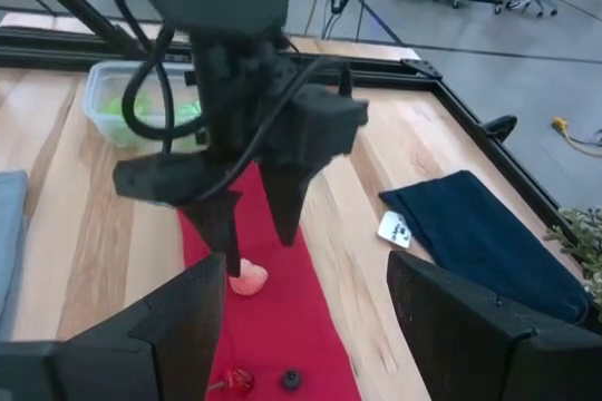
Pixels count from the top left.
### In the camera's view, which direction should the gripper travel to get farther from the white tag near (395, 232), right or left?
left

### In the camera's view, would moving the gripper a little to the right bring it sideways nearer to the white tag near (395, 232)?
yes

